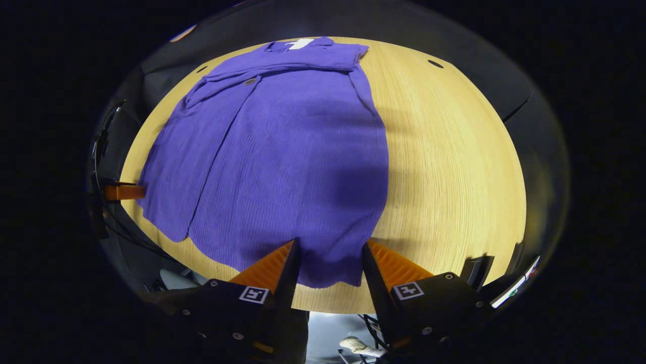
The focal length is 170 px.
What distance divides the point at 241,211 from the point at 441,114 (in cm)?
29.9

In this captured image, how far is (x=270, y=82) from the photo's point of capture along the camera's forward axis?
192 millimetres

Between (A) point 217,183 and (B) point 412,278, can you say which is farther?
(A) point 217,183

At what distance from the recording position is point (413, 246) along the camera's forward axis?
0.127 metres

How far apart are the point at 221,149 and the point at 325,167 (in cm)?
12.5

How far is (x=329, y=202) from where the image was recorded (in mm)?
138

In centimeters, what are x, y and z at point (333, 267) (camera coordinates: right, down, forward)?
(0.8, 7.8, 12.5)

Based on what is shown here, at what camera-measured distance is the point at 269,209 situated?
138mm

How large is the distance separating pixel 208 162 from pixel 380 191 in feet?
0.622

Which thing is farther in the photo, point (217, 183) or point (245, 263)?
point (217, 183)

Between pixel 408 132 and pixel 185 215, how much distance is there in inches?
11.14

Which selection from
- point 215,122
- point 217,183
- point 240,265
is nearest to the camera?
point 240,265

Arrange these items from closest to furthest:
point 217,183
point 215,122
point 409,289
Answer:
point 409,289, point 217,183, point 215,122

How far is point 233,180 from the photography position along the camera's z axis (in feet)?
0.480

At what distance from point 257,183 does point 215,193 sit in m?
0.052

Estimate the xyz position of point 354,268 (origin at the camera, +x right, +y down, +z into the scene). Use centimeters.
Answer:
(2.6, 8.0, 12.4)

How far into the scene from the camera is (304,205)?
5.44 inches

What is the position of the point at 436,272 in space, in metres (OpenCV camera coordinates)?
(0.117, 0.100, 0.116)

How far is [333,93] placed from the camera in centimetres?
17.7

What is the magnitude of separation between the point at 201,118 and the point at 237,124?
0.088 metres

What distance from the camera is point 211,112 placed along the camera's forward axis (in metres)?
0.176

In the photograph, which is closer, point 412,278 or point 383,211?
point 412,278

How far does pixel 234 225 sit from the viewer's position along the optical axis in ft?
0.439
